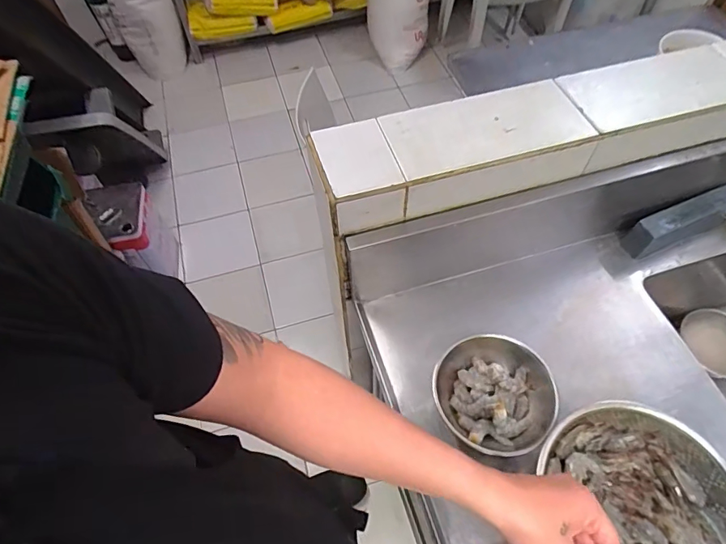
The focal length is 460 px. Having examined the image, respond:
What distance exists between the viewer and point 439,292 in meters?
0.825

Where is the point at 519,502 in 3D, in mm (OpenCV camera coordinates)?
(146, 215, 430)

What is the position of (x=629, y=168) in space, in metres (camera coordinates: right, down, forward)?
(0.438, -0.169, 0.757)

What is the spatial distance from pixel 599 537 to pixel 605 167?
1.775 feet

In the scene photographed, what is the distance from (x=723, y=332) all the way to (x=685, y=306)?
115 millimetres

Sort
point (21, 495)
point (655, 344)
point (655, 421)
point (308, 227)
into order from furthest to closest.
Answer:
point (308, 227) → point (655, 344) → point (655, 421) → point (21, 495)

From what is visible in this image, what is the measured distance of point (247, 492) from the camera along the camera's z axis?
0.336 meters

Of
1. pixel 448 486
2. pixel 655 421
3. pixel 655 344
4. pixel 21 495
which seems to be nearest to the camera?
pixel 21 495

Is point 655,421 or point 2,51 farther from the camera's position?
point 2,51

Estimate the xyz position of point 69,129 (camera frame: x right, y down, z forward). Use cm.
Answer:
(-112.7, -54.6, 177.2)

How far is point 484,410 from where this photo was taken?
672mm

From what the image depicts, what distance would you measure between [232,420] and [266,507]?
0.108 meters

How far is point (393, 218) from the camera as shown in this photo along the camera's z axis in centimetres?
68.8

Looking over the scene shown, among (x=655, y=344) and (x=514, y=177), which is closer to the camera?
(x=514, y=177)

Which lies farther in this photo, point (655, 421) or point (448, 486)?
point (655, 421)

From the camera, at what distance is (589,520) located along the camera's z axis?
428 mm

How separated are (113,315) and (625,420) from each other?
66.0 centimetres

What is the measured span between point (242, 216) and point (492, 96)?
1.700 meters

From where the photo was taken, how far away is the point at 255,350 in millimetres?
423

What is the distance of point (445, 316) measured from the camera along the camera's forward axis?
81.1 centimetres

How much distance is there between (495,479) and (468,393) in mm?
249

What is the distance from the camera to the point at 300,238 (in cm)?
212.5

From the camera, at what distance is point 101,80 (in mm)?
2281
